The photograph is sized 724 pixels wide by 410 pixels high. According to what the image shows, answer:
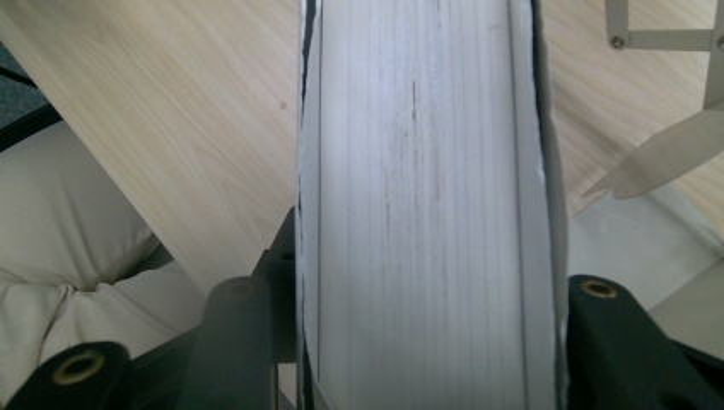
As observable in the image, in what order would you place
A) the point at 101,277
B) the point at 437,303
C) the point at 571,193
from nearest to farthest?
the point at 437,303, the point at 571,193, the point at 101,277

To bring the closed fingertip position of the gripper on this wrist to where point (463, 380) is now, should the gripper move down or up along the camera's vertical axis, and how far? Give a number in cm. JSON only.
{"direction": "down", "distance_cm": 2.4}

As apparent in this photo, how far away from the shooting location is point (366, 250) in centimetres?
6.8

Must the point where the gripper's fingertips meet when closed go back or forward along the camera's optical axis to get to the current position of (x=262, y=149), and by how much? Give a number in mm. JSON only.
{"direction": "forward", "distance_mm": 200}

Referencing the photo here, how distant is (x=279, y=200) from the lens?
0.997ft

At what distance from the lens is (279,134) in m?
0.313

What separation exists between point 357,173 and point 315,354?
1.34 inches

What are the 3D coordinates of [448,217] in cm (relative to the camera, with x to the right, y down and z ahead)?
(1.6, 0.2, 6.7)

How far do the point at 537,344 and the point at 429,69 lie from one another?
53mm

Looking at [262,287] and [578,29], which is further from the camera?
[578,29]

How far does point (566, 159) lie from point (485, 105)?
269mm

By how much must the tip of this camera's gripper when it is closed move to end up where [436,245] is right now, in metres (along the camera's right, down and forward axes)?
(0.005, 0.001, -0.046)

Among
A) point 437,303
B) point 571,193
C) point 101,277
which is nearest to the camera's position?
point 437,303

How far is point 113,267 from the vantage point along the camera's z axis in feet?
1.464

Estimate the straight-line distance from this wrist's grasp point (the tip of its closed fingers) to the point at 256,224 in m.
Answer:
0.212

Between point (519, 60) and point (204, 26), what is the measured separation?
34.4 cm

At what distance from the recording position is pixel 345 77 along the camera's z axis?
0.229 feet

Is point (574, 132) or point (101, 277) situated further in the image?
point (101, 277)

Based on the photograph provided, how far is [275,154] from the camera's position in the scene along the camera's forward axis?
0.310 metres

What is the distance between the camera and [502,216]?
0.066 m

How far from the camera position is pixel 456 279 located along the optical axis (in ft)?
0.217

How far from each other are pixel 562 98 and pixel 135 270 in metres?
0.521

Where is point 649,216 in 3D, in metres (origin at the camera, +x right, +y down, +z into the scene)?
(0.221, 0.009, 0.283)

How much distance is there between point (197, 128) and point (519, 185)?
0.310 meters

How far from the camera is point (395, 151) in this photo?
68mm

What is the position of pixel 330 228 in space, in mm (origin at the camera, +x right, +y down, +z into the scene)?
(-6, 4, 68)

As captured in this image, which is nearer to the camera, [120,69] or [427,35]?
[427,35]
